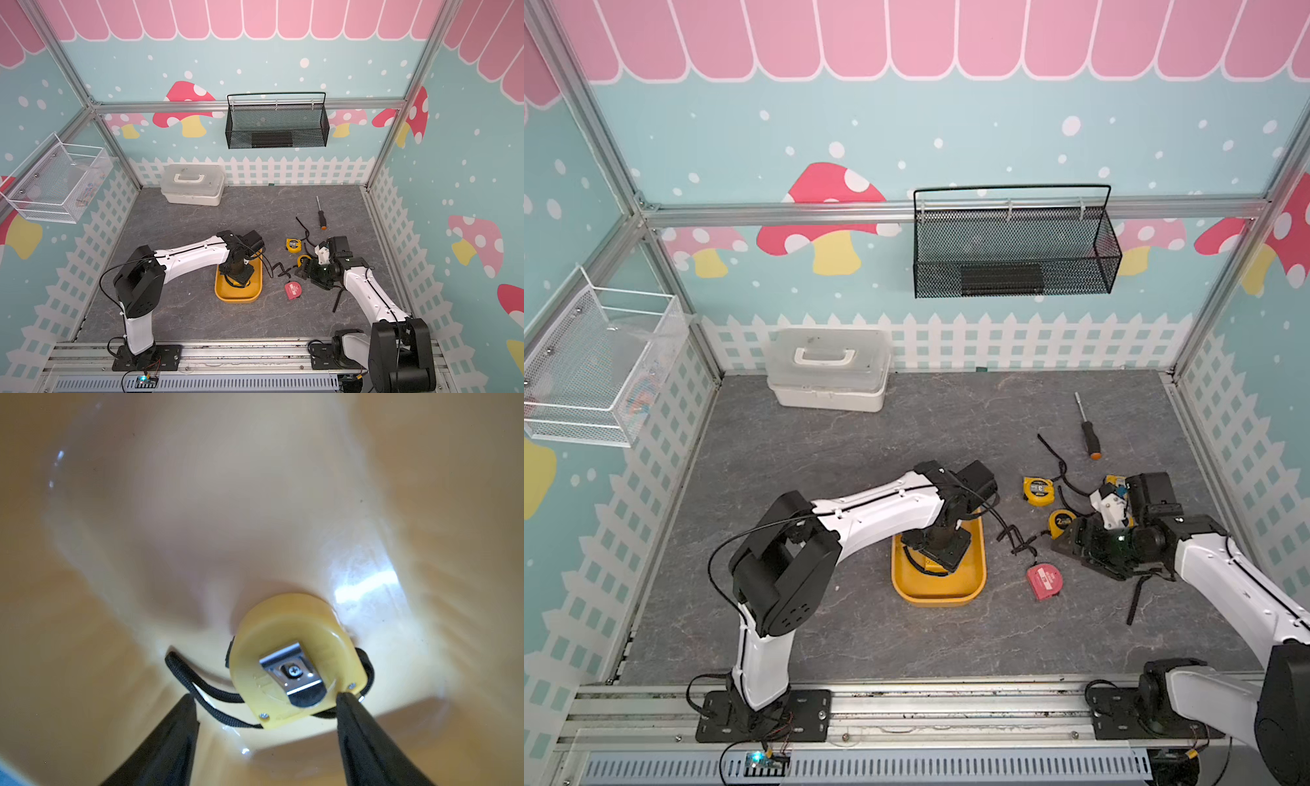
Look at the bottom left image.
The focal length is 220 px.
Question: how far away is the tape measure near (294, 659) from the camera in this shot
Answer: 9.3 cm from the camera.

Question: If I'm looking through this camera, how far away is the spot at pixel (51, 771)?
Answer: Around 8.3 cm.

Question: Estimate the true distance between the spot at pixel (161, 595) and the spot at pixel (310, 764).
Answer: 14.2 cm or so.

